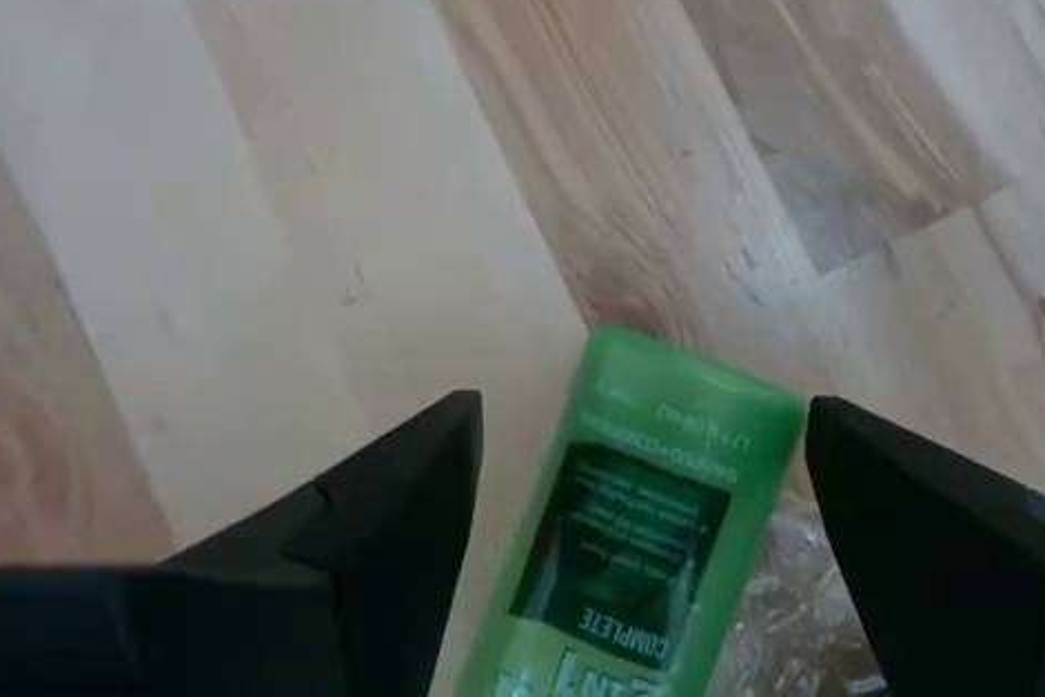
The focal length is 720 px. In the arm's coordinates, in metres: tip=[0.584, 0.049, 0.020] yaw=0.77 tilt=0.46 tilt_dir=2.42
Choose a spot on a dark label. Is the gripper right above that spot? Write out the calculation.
Dark label: pixel (640, 520)
Spot straight below the gripper: (647, 423)
Gap right in the picture ≈ -0.001 m
Gap up in the picture ≈ -0.013 m
Picture right, in the arm's axes = (cos(yaw), sin(yaw)) = (cos(0.77), sin(0.77)) = (0.718, 0.696)
Picture up, in the arm's axes = (-sin(yaw), cos(yaw)) = (-0.696, 0.718)
Move = gap right × picture right + gap up × picture up = -0.001 × (0.718, 0.696) + (-0.013) × (-0.696, 0.718) = (0.008, -0.010) m
Target = tip + move = (0.584, 0.049) + (0.008, -0.010) = (0.592, 0.039) m
Distance to move = √(0.008² + (-0.010)²) = 0.013 m
Lined up (within 0.02 m)? 0.013 < 0.02, so yes
